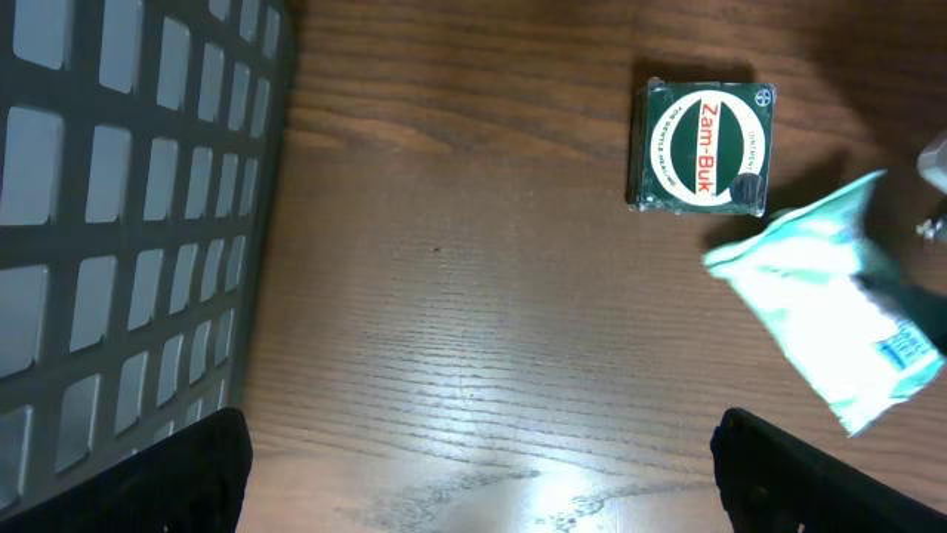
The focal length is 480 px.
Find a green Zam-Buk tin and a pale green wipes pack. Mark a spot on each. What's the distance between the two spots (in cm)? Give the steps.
Green Zam-Buk tin: pixel (702, 126), depth ≈ 23.3 cm
Pale green wipes pack: pixel (866, 357), depth ≈ 23.8 cm
Offset across the image ≈ 14.2 cm
Depth offset = 23.8 - 23.3 = 0.5 cm
Distance = √(offset across the image² + depth offset²) = √(14.2² + 0.5²) = 14.2 cm
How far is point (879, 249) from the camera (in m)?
0.25
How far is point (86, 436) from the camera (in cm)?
14.6
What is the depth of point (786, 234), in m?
0.24
